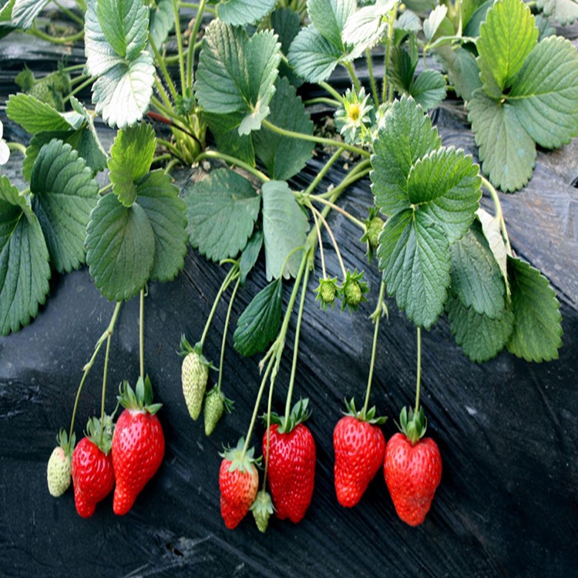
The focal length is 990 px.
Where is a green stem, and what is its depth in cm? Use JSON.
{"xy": [297, 334], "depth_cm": 46.0}
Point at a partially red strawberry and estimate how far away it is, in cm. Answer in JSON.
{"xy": [136, 445], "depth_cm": 46.3}
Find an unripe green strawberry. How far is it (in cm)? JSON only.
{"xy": [193, 377], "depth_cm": 46.2}
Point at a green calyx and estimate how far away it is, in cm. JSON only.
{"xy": [138, 396], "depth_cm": 47.5}
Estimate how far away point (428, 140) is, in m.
0.408
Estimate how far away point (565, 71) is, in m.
0.456
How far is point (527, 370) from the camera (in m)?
0.448
